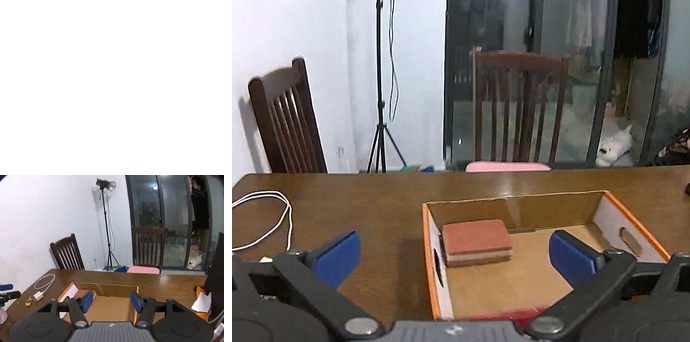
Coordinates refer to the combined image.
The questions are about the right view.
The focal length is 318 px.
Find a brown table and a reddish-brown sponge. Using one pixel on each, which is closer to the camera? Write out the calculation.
Brown table: pixel (381, 200), depth ≈ 60.7 cm
Reddish-brown sponge: pixel (476, 242), depth ≈ 45.4 cm
Compare the depths: 45.4 < 60.7
Answer: reddish-brown sponge
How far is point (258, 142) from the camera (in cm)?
76.2
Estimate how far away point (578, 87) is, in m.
2.169
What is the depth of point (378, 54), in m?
1.602
